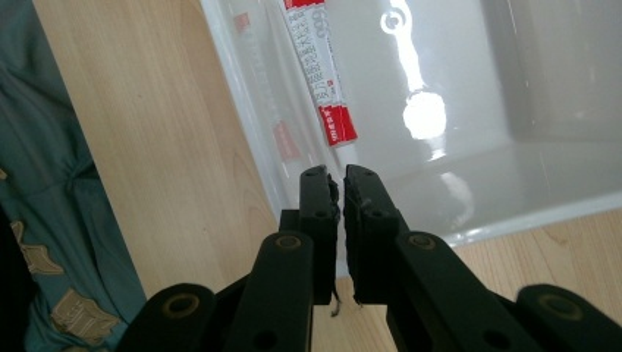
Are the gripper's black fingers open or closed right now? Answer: Nearly closed
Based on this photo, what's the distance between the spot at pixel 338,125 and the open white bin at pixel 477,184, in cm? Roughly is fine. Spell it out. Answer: Eleven centimetres.
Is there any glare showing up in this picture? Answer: Yes, bright glare on the container
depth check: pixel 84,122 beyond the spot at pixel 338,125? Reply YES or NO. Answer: YES.
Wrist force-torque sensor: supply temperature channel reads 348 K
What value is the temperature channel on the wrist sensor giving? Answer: 348 K
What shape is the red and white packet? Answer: It is a long, narrow stick shape.
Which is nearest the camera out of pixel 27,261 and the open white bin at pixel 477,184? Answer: The open white bin at pixel 477,184.
